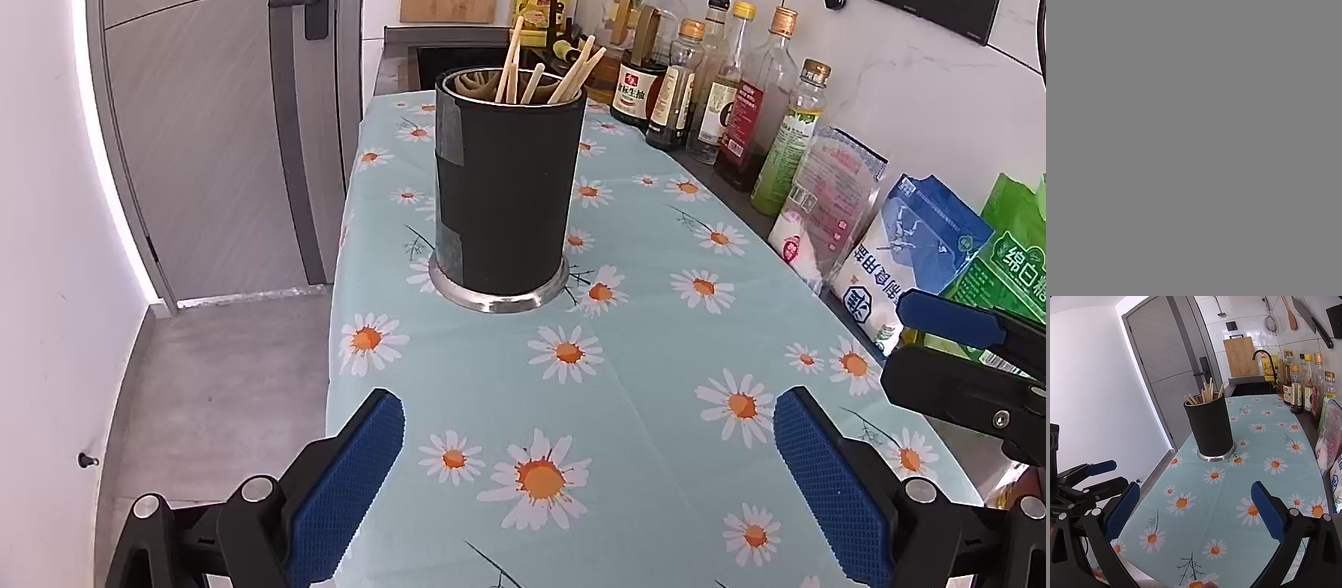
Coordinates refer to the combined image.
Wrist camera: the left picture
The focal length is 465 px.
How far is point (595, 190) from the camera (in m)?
0.54
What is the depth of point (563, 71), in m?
0.98
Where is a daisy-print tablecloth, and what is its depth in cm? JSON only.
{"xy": [633, 436], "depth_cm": 28.6}
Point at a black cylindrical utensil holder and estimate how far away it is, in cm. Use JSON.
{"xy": [507, 199], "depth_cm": 30.9}
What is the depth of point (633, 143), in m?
0.68
